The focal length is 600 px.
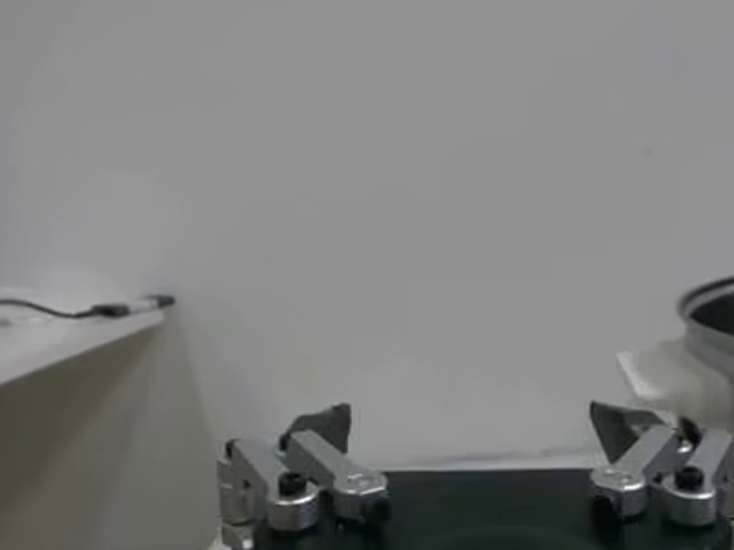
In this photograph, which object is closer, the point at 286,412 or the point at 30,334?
the point at 30,334

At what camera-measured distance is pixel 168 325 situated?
75.2 centimetres

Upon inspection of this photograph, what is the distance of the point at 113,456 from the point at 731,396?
0.73m

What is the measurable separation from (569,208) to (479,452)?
296mm

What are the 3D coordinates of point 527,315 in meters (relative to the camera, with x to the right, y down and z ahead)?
(0.180, 0.046, 0.658)

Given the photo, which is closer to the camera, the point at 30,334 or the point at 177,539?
the point at 30,334

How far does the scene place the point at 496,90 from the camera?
2.102ft

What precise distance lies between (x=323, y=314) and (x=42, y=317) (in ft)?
0.95

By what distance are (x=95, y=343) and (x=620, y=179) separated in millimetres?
559

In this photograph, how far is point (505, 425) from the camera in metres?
0.68

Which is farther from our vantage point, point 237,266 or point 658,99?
point 237,266

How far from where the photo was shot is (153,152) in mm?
736

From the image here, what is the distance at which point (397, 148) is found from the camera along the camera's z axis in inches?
26.44

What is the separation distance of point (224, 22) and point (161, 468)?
0.54 metres

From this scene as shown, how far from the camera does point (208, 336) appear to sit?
2.434ft

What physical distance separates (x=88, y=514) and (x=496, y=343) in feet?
1.83

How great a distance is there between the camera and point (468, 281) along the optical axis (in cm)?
66.9

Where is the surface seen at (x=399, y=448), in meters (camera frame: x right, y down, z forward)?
(0.040, 0.204, 0.704)

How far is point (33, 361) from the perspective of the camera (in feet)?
1.74

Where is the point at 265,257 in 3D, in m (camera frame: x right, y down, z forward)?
(-0.116, -0.020, 0.718)

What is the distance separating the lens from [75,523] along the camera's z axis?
2.630 ft
